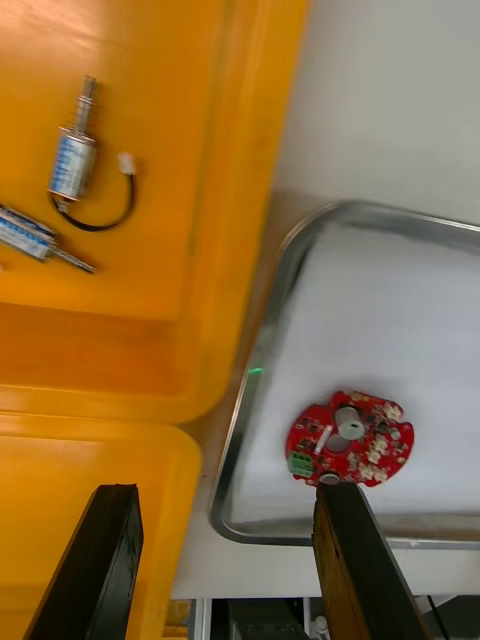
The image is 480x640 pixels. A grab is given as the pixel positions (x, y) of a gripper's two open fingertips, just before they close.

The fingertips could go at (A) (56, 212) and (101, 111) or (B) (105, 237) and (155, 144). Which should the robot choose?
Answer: A

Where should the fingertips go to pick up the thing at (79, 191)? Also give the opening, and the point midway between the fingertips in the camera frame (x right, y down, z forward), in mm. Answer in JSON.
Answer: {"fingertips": [[38, 148], [115, 178]], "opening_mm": 37, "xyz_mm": [-74, -71, 188]}

